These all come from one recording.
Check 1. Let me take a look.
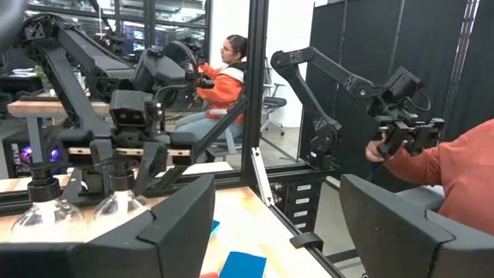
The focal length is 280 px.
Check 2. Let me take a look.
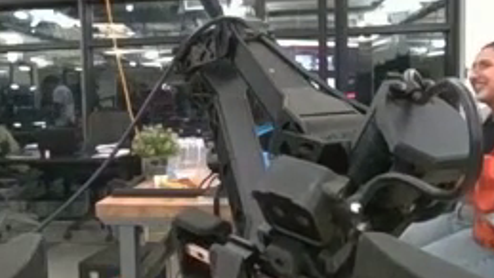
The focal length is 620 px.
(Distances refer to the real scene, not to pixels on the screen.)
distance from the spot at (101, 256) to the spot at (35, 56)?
around 8.5 ft

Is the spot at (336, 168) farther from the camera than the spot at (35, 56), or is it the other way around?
the spot at (35, 56)

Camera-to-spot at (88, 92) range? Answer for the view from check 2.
around 15.0 ft

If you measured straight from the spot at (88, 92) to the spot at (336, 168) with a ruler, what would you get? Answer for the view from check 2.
around 14.2 ft

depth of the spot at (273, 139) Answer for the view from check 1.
around 12.5 ft

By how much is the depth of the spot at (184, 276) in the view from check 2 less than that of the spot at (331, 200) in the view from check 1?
6.5 ft

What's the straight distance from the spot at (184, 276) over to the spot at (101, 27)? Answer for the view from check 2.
around 14.2 ft

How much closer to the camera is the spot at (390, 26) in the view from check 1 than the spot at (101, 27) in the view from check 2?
8.5 ft

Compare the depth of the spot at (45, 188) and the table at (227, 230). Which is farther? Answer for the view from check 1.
the table at (227, 230)

